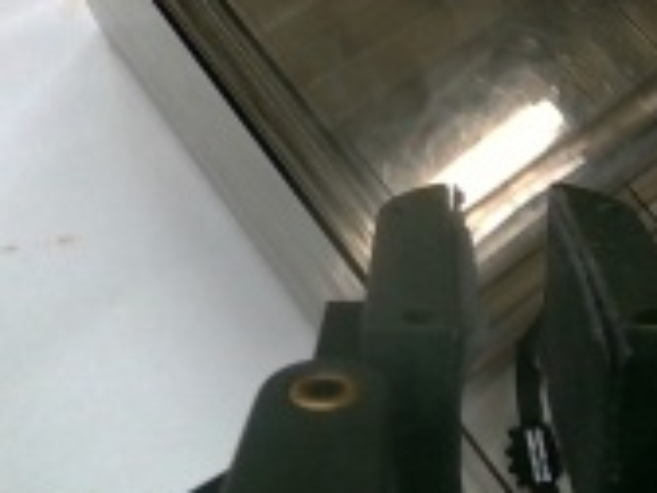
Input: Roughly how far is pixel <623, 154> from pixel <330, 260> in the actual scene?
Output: 1.9 in
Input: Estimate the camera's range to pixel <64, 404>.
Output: 8.5 in
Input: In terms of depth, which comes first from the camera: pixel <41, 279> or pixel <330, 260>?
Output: Pixel <330, 260>
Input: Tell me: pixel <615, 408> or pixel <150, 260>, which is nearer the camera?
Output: Pixel <615, 408>
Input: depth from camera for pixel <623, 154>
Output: 4.9 in
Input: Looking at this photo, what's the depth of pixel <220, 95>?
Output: 5.1 in
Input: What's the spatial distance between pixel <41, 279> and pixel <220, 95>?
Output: 4.5 in
